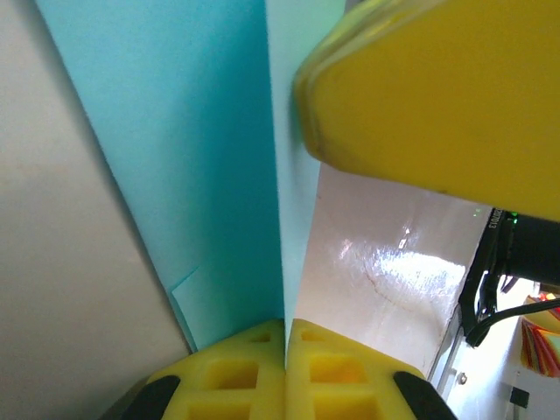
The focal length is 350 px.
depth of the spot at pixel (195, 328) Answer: 0.076 m
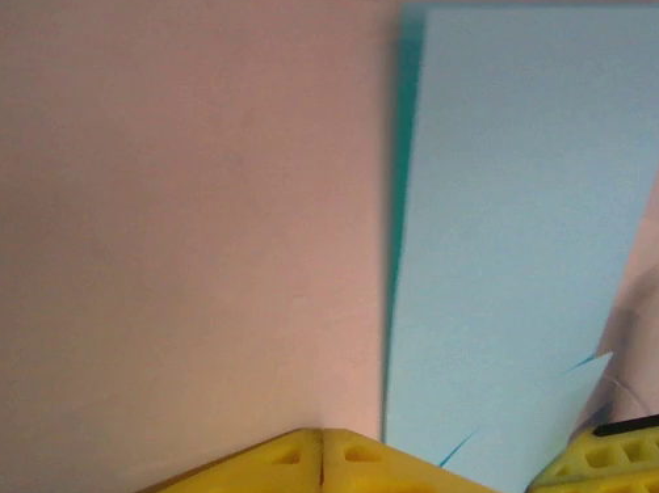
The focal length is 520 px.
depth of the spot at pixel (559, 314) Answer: 0.152 m
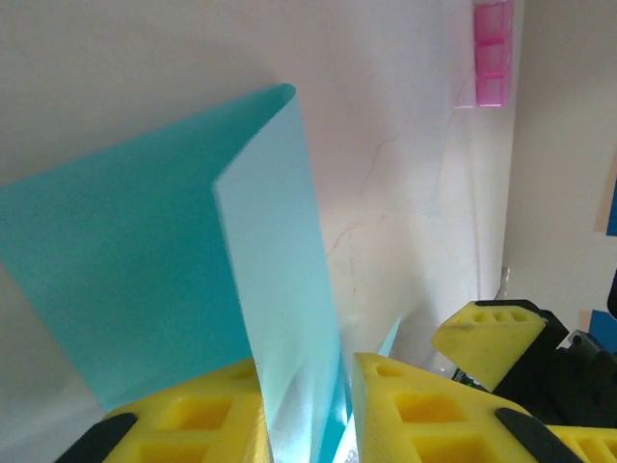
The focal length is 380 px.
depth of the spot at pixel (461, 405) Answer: 0.066 m
